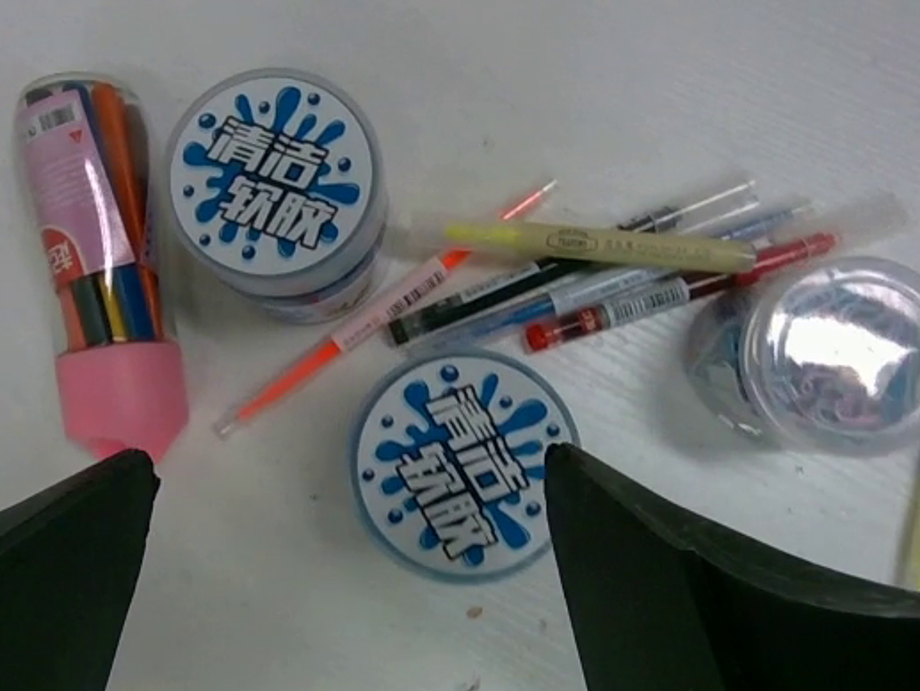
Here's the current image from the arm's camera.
**If a visual-servo error is the blue-and-white splash lid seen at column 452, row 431's pixel position minus the pink cap seen at column 121, row 390's, does the x part of that error point right or left?**
right

**Numbering the items starting from the image's left edge, which gets number 1, the pink cap seen at column 121, row 390 or the blue-and-white splash lid?**
the pink cap

